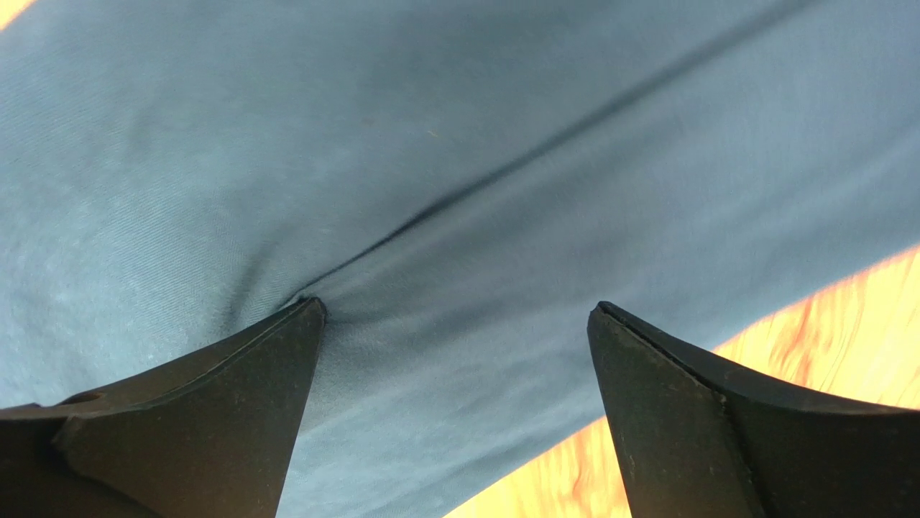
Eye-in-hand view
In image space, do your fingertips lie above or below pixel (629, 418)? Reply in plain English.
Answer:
In the photo, the fingertips are above pixel (629, 418).
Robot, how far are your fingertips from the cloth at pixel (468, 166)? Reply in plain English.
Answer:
The cloth at pixel (468, 166) is located 0.046 m from the end effector's fingertips.
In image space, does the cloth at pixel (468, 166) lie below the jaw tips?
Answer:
No.
